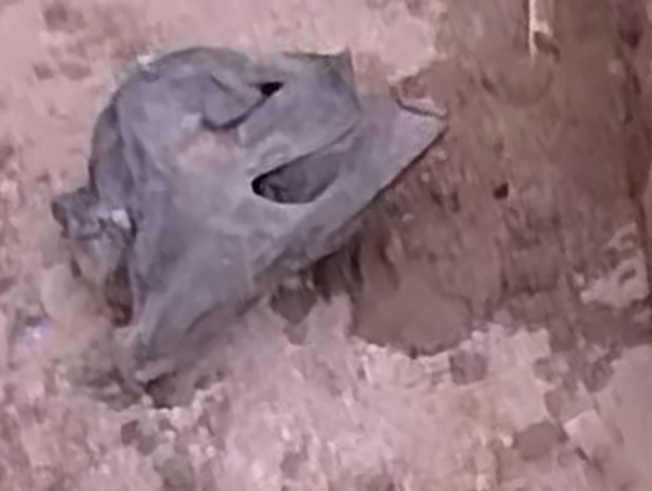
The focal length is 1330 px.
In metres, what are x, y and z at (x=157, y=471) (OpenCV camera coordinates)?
(-0.088, 0.117, 0.680)

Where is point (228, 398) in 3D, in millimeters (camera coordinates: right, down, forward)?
(-52, 82, 710)

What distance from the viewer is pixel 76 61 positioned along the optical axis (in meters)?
0.882

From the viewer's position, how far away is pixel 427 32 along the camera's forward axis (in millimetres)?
860

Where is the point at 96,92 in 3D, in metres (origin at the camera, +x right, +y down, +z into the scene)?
(-0.147, -0.097, 0.863)

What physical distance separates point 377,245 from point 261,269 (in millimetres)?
91

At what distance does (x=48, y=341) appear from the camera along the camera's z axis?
73.5 cm

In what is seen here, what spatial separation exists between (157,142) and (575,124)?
24.1 centimetres

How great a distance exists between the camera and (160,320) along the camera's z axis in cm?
68.6

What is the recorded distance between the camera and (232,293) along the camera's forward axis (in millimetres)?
654

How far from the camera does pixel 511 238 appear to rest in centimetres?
74.4

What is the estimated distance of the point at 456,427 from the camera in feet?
2.175

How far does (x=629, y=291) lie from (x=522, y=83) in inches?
7.04

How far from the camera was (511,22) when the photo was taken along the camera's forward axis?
0.846 m

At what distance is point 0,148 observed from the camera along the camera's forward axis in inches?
31.85
